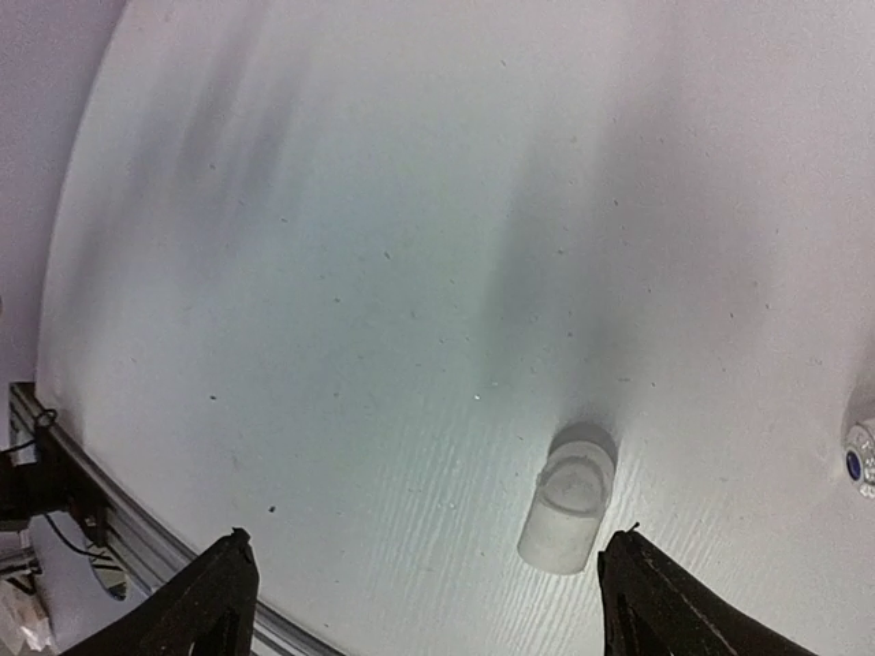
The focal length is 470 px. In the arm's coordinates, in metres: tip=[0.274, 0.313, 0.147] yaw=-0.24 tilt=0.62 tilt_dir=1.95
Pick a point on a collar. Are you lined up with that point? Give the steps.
Collar: at (566, 511)
Going straight down, the gripper lands at: (545, 433)
Gap right in the image: about 0.018 m
Gap up in the image: about -0.022 m
Image right, in the arm's axes = (cos(yaw), sin(yaw)) = (cos(-0.24), sin(-0.24)) = (0.971, -0.238)
Image up, in the arm's axes = (-sin(yaw), cos(yaw)) = (0.238, 0.971)
Move = gap right * image right + gap up * image up = 0.018 * (0.971, -0.238) + (-0.022) * (0.238, 0.971) = (0.012, -0.026) m
Target = tip + move = (0.274, 0.313) + (0.012, -0.026) = (0.286, 0.287) m
Distance to move = sqrt(0.012^2 + (-0.026)^2) = 0.029 m
Lined up (within 0.02 m)? 0.029 >= 0.02, so no
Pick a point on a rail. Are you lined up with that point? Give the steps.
Rail: at (153, 544)
Going straight down, the gripper lands at: (545, 433)
Gap right in the image: about -0.349 m
Gap up in the image: about -0.143 m
Image right, in the arm's axes = (cos(yaw), sin(yaw)) = (cos(-0.24), sin(-0.24)) = (0.971, -0.238)
Image up, in the arm's axes = (-sin(yaw), cos(yaw)) = (0.238, 0.971)
Move = gap right * image right + gap up * image up = -0.349 * (0.971, -0.238) + (-0.143) * (0.238, 0.971) = (-0.373, -0.056) m
Target = tip + move = (0.274, 0.313) + (-0.373, -0.056) = (-0.099, 0.257) m
Distance to move = sqrt((-0.373)^2 + (-0.056)^2) = 0.377 m
Lined up (within 0.02 m)? 0.377 >= 0.02, so no
